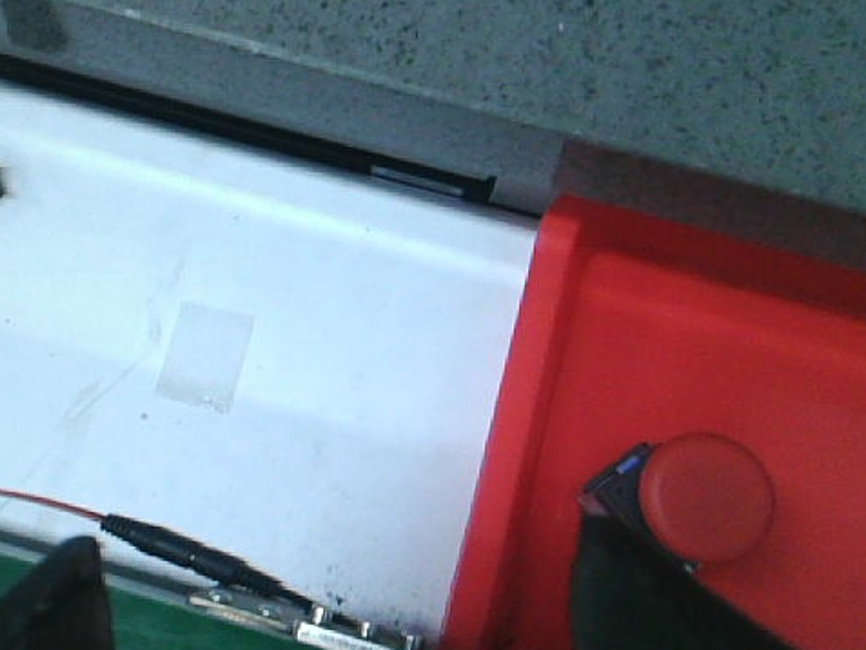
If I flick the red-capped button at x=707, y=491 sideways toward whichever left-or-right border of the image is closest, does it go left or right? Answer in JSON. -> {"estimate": "right"}
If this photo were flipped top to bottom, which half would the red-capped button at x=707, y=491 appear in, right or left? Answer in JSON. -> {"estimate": "right"}
